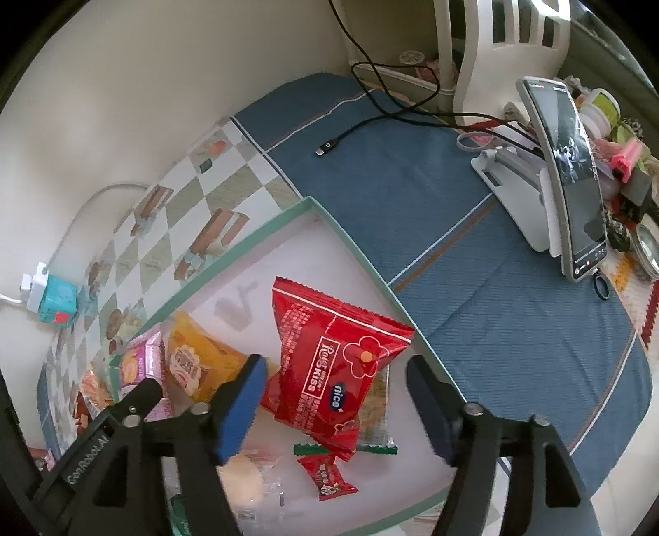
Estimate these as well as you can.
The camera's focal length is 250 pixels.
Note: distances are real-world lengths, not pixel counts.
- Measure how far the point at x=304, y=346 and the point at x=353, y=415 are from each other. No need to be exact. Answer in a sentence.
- It's about 4 centimeters.
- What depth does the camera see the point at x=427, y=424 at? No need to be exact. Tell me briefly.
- Around 8 centimeters.
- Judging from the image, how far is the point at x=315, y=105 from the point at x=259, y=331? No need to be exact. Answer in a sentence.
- I'd say 30 centimeters.
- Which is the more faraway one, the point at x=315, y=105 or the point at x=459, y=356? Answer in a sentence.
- That would be the point at x=315, y=105.
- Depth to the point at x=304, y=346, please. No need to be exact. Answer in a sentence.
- It's 11 centimeters away.
